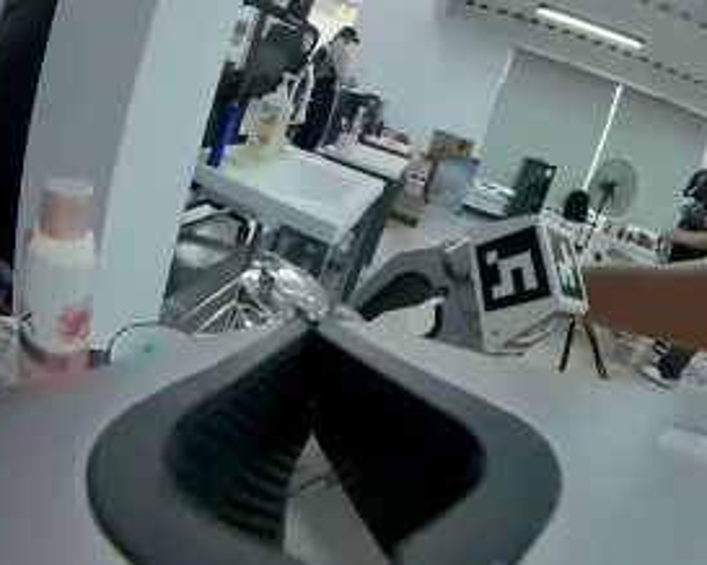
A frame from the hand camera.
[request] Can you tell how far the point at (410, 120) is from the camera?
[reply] 493 centimeters.
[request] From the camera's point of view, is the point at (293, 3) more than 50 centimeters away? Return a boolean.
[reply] True
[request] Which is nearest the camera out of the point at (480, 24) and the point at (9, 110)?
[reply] The point at (9, 110).
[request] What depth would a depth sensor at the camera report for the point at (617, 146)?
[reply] 448 centimeters.
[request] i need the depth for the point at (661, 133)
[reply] 426 centimeters.
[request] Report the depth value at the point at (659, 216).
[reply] 469 centimeters.
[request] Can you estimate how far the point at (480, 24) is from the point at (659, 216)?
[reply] 351 centimeters.
